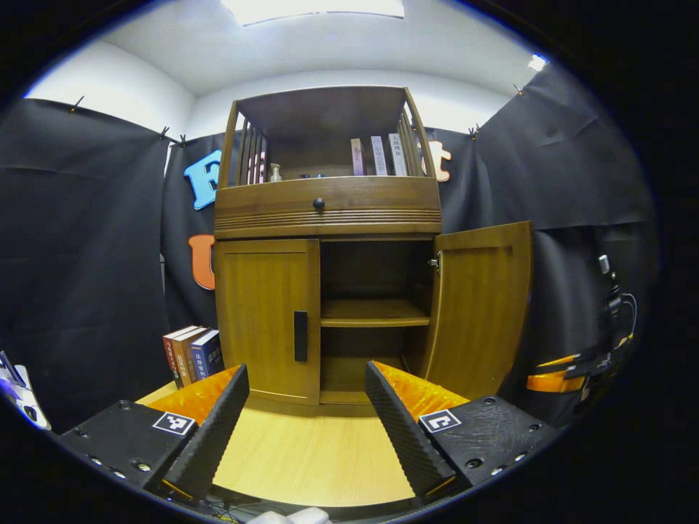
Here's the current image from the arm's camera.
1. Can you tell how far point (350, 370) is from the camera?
The depth is 73.6 centimeters.
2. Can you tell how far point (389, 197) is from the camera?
The depth is 49.5 centimeters.
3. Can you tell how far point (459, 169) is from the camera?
The depth is 99.7 centimeters.
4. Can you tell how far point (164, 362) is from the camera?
The depth is 77.6 centimeters.
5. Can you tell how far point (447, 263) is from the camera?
The depth is 45.3 centimeters.
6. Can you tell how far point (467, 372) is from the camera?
The depth is 32.7 centimeters.
